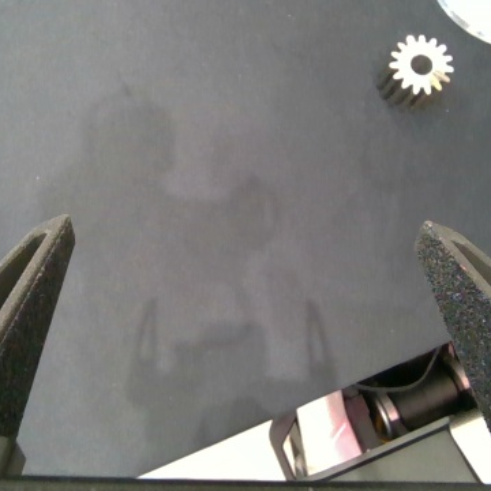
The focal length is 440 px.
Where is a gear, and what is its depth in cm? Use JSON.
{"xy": [419, 68], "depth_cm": 30.4}
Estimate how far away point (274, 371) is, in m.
0.29
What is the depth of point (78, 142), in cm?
31.6
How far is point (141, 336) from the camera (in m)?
0.30
